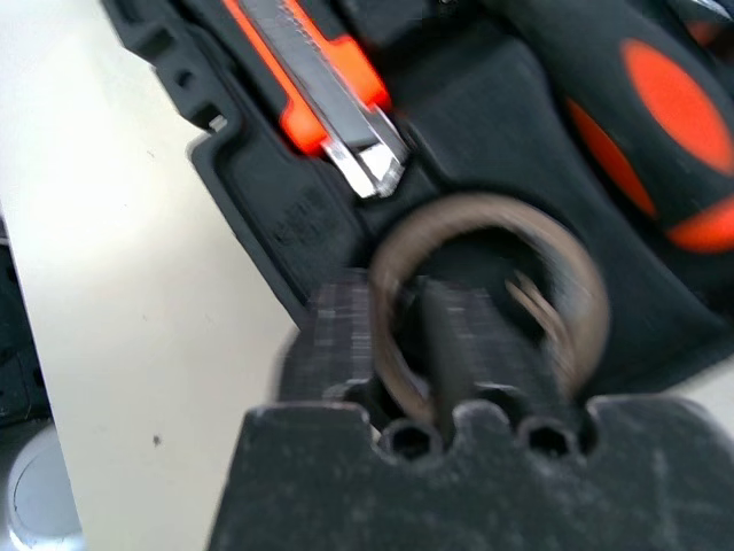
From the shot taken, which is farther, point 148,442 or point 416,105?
point 148,442

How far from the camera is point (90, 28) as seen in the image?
0.163 metres

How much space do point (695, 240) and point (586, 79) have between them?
4.3 centimetres

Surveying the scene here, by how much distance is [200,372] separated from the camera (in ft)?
0.466

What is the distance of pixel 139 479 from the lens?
0.143m

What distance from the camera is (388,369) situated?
98mm

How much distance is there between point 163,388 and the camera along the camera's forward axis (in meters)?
0.144

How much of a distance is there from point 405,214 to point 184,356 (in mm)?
84

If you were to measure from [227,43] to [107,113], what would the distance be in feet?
0.200

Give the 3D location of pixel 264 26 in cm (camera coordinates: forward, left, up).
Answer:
(12.7, 2.8, 7.0)

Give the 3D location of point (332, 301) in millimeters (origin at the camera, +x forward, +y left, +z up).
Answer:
(89, 6, -5)

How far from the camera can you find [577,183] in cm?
10.6

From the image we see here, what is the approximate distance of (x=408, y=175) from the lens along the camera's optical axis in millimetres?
117

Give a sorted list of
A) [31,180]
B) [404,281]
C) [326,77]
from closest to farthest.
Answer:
[404,281] → [326,77] → [31,180]

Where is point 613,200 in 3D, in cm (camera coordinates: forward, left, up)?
(10.7, -5.9, 1.7)

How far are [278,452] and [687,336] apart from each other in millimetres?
95

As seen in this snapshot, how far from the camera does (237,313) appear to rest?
141mm

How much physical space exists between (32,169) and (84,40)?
5.0cm

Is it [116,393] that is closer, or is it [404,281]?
[404,281]

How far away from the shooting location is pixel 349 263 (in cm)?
11.3

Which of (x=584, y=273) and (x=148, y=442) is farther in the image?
(x=148, y=442)

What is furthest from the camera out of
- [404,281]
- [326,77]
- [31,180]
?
[31,180]

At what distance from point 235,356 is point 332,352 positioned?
7.9 cm
